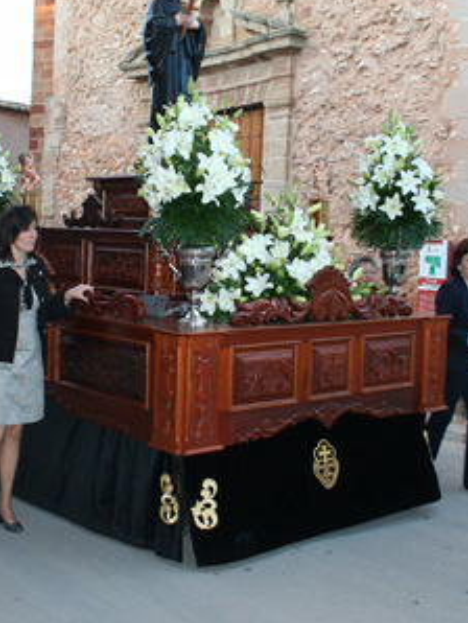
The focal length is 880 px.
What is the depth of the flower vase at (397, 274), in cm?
615.6
